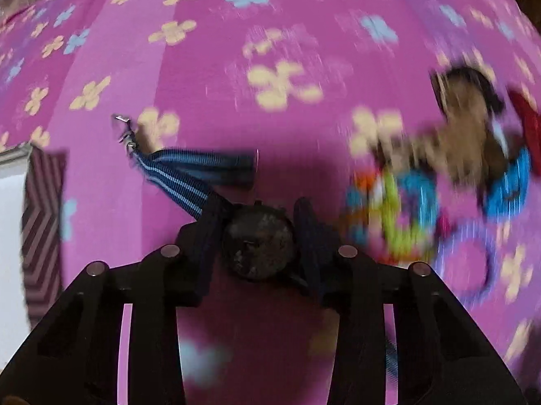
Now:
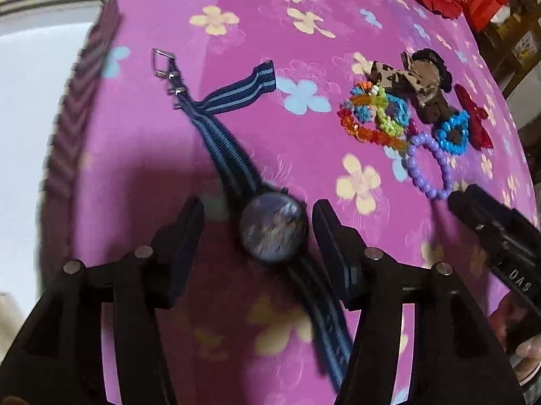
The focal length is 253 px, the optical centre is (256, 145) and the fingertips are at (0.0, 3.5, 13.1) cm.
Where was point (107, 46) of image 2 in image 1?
[55, 203]
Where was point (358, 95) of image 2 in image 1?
[354, 206]
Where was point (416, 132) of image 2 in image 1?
[451, 228]
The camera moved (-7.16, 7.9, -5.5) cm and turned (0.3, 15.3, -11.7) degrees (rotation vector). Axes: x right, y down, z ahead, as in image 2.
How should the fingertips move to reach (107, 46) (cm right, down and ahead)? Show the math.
In image 1: (55, 203)
Lens distortion: too large to triangulate
Depth ~ 14.4 cm
Right of the camera ~ -10.4 cm
Down from the camera ~ -7.0 cm
From the fingertips = (right, down, depth) - fingertips = (-10.4, -7.0, 14.4) - (0.0, 3.5, 13.1) = (-10.4, -10.5, 1.3) cm
Between the fingers? no
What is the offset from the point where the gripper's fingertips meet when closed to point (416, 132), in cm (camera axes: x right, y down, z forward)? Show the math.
In image 1: (451, 228)
Lens distortion: too large to triangulate
Depth ~ 19.3 cm
Right of the camera ~ 14.2 cm
Down from the camera ~ -1.1 cm
From the fingertips = (right, down, depth) - fingertips = (14.2, -1.1, 19.3) - (0.0, 3.5, 13.1) = (14.2, -4.6, 6.2) cm
Between the fingers? no
